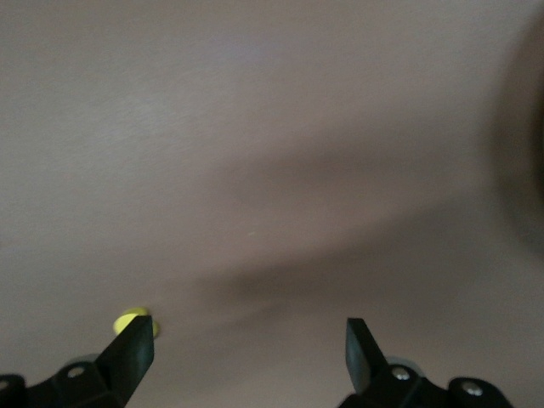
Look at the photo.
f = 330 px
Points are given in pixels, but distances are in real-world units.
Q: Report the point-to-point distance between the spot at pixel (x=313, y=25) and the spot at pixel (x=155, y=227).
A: 14.7 centimeters
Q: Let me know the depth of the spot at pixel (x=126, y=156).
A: 19.2 centimeters
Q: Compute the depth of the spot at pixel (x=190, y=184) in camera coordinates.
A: 19.5 centimeters
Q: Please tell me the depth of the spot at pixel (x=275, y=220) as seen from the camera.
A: 19.9 centimeters
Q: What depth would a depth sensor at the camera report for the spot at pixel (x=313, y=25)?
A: 17.8 centimeters
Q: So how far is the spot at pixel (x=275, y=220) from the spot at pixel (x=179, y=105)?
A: 8.6 centimeters
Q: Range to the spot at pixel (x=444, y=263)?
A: 20.3 centimeters
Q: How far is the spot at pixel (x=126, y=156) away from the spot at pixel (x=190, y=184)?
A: 4.1 centimeters
